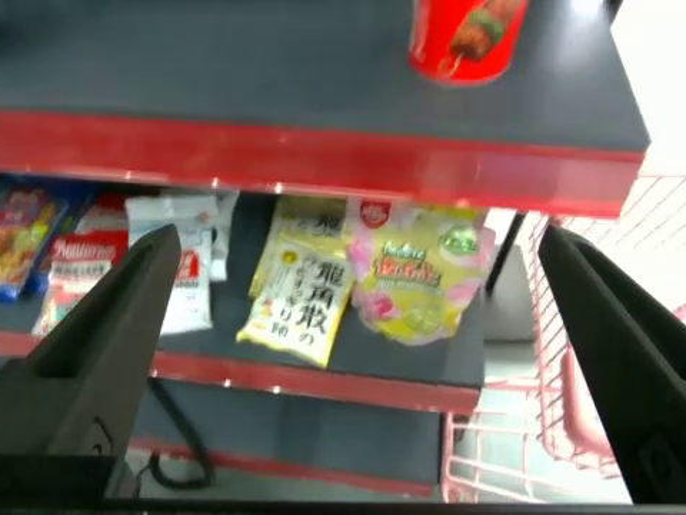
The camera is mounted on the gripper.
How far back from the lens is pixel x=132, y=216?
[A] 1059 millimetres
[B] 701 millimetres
B

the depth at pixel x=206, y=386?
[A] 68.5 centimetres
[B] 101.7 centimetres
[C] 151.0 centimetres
B

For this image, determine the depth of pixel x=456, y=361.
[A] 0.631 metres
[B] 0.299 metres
A

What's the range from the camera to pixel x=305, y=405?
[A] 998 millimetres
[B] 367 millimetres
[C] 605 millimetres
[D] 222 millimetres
A

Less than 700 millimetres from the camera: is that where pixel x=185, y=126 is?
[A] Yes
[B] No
A

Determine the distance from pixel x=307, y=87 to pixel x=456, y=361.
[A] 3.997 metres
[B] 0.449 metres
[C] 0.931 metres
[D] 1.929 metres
B

